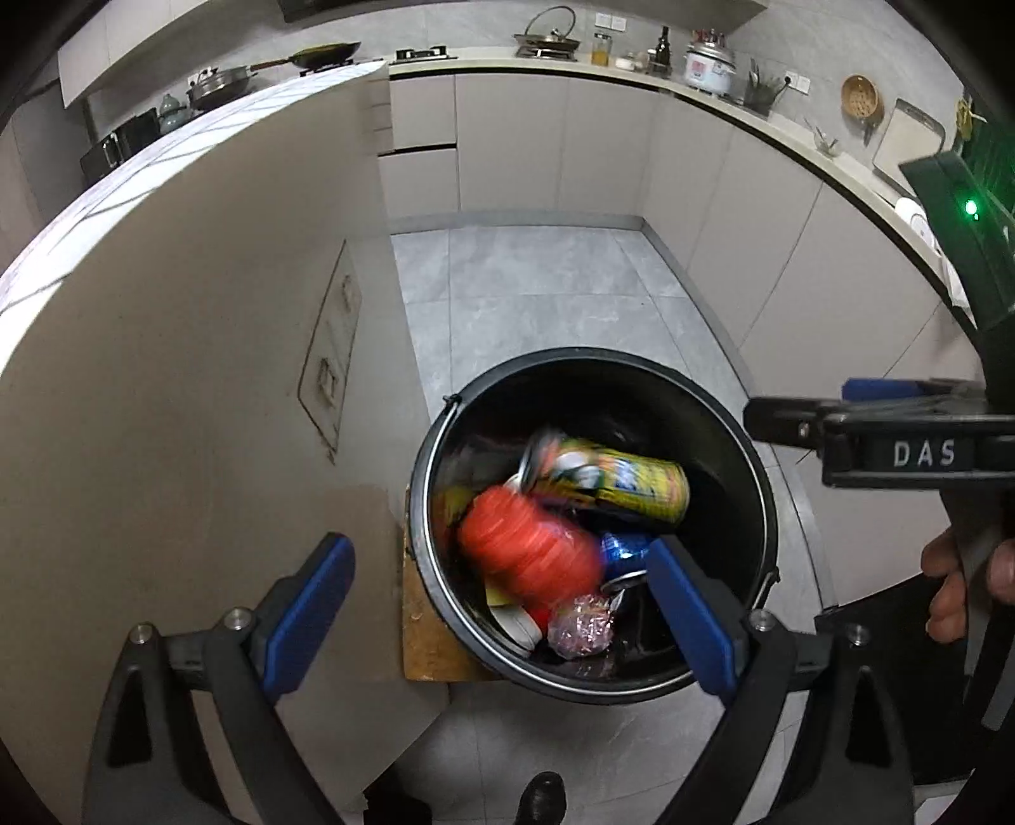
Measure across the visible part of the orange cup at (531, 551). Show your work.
Real size: about 7.2 cm
Edge pixels: (508, 592), (553, 514)
Size in the image = sqrt((553 - 508)^2 + (592 - 514)^2) = 90 px
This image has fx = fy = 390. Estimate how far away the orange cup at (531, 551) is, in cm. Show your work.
Depth = focal length * real size / size in the image = 390 * 7.2 / 90 = 31.2 cm
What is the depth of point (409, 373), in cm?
66.9
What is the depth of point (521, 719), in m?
0.681
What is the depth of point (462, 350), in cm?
120.1
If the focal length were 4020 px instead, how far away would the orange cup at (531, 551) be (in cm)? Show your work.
Depth = focal length * real size / size in the image = 4020 * 7.2 / 90 = 321.6 cm
